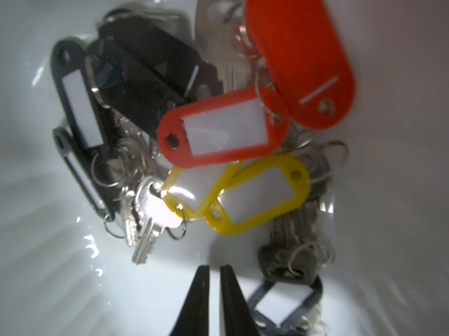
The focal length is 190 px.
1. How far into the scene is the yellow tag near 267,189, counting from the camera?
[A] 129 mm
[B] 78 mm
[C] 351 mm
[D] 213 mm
[B] 78 mm
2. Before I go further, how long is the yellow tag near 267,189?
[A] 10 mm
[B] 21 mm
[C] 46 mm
[C] 46 mm
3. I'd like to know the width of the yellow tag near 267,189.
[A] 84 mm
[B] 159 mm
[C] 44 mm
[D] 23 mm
[D] 23 mm
